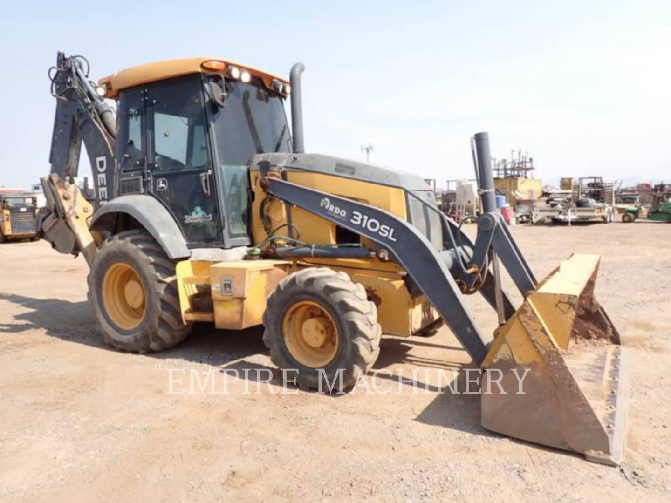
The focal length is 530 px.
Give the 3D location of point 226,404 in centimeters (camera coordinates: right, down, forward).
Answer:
(-85, 119, 409)

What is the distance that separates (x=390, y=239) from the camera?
4426 mm

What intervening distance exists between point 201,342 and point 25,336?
88.2 inches

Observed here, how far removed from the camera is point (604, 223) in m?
25.4

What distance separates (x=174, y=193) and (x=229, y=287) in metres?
1.35

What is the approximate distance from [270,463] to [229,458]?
27 centimetres

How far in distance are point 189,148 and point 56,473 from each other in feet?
10.6

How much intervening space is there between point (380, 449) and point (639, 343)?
11.8 feet

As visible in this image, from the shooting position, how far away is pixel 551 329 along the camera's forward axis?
11.2 feet

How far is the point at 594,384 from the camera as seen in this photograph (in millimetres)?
3855

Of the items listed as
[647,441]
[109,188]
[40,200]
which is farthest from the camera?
[40,200]

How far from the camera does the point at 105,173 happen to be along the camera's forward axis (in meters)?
6.50

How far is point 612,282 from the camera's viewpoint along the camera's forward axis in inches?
356

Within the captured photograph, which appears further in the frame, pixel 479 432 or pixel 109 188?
pixel 109 188

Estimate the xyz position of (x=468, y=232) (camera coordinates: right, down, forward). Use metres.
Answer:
(5.06, -0.72, 20.11)

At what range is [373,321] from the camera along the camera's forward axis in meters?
4.14

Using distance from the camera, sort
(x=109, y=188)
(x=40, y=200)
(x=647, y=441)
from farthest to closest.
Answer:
(x=40, y=200) > (x=109, y=188) > (x=647, y=441)

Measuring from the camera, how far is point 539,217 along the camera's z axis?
26.8 meters

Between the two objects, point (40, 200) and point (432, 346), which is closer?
point (432, 346)

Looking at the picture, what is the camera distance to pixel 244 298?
4.72 m

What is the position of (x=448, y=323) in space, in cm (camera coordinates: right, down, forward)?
(89, 57, 415)

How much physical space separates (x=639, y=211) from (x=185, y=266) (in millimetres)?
29550

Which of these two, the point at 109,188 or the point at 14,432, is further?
the point at 109,188
